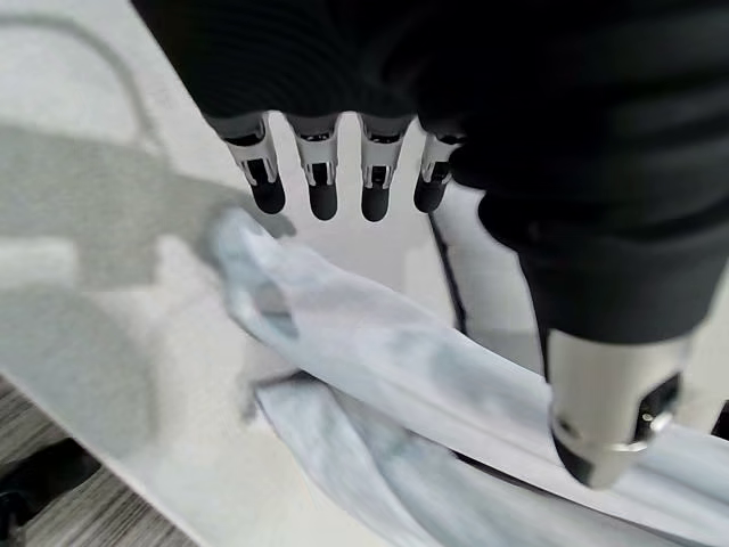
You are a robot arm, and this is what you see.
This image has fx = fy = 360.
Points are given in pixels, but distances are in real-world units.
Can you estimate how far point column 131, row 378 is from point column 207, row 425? 5.0 centimeters
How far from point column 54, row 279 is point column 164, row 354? 5.8 centimeters
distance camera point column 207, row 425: 20.8 centimeters
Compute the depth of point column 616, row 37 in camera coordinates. 4.0 centimeters
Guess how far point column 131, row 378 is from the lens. 18.4 centimeters
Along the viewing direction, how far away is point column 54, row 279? 16.0 centimeters
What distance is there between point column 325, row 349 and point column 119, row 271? 11.0 centimeters
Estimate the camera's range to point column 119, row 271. 17.1 centimeters
